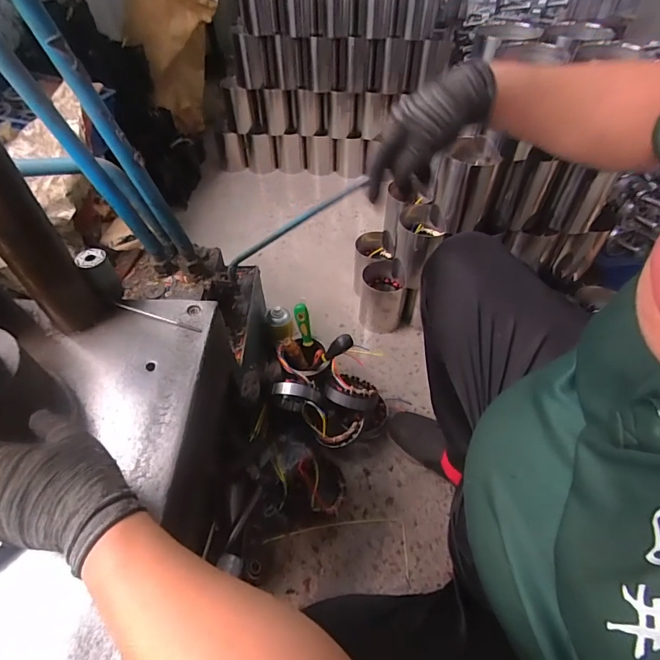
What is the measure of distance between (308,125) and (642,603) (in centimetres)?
164.0

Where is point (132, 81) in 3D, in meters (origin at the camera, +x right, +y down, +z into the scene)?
(-0.602, -0.758, 1.257)

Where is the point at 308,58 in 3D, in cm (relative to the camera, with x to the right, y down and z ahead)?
(-7.3, -90.5, 137.4)

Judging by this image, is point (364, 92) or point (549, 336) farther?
point (364, 92)

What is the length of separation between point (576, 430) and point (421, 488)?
0.575 meters

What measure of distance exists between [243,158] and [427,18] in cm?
81.0

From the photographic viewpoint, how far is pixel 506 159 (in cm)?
77.6

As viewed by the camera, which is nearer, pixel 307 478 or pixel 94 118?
pixel 94 118

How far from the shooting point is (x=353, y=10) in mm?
1266

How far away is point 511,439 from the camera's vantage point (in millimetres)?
384

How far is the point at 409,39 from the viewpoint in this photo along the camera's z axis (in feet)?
4.264

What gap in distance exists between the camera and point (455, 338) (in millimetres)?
628

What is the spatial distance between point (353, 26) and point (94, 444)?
1.435m

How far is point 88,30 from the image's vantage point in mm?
1169

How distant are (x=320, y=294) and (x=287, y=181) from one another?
26.81 inches

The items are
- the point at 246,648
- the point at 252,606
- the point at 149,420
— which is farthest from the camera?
the point at 149,420

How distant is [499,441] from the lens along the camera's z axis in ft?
1.301

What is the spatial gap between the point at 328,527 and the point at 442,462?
0.260 m

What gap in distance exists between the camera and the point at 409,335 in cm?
112.3

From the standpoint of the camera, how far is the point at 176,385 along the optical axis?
50.6cm

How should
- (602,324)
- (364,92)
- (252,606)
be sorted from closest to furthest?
(252,606) → (602,324) → (364,92)

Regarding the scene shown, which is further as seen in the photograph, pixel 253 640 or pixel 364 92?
pixel 364 92

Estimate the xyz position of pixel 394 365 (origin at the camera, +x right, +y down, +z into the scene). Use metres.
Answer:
(0.165, 0.091, 1.054)
